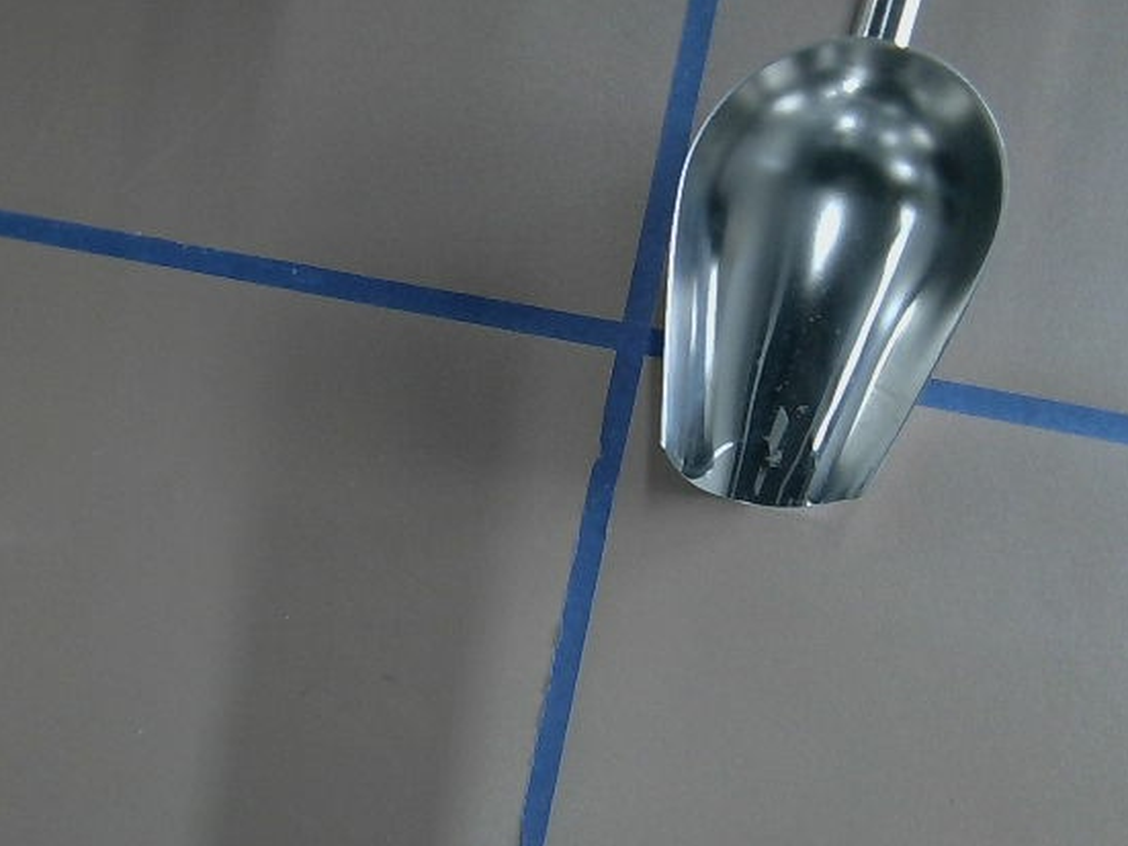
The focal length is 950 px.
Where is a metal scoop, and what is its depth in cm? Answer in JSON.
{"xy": [842, 195], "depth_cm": 29.7}
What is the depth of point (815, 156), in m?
0.295
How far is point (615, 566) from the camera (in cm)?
34.2
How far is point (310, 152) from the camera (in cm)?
35.0
